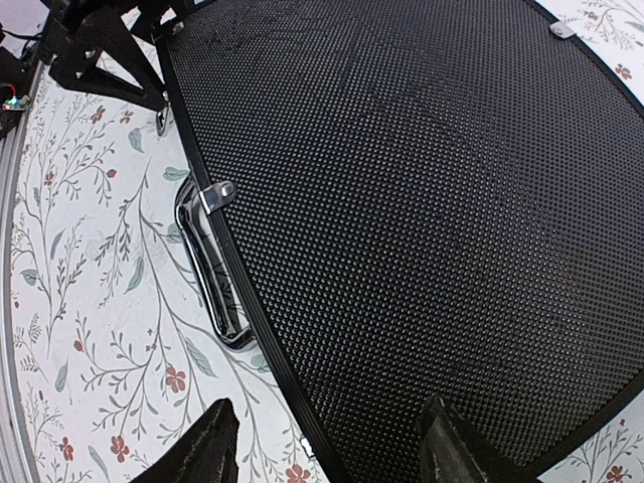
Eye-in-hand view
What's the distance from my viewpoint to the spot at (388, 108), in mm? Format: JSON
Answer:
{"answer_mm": 127}
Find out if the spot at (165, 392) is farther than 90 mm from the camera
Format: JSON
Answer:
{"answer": true}
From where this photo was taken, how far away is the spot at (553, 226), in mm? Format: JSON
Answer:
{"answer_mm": 104}
